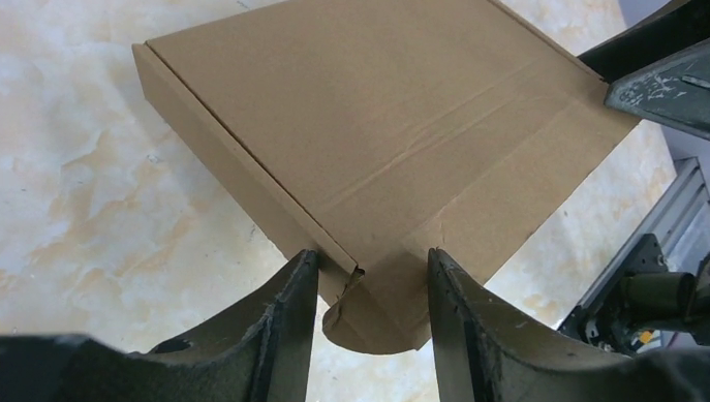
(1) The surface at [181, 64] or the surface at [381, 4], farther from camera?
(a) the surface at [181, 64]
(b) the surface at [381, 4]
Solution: (b)
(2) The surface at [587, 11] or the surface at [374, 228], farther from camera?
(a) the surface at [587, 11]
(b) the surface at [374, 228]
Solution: (a)
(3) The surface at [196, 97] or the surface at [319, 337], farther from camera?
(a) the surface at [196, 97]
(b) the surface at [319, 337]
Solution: (b)
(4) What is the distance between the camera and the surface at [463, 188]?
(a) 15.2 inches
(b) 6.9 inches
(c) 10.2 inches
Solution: (b)
